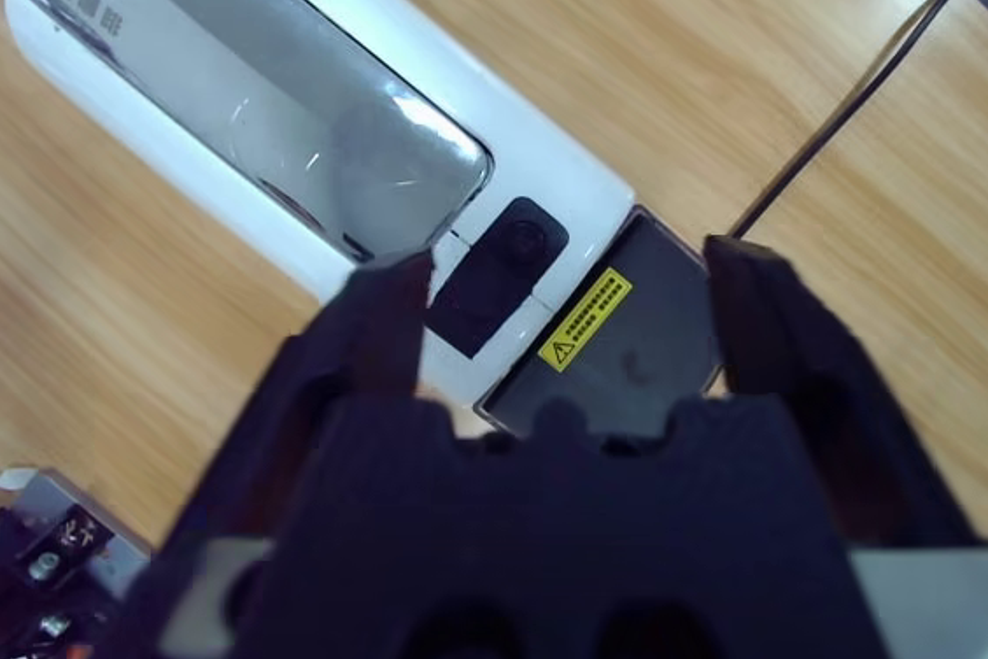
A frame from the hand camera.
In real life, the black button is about 0.048 meters long.
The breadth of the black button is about 0.021 meters.
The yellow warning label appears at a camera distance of 0.204 meters.
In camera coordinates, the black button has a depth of 0.151 meters.
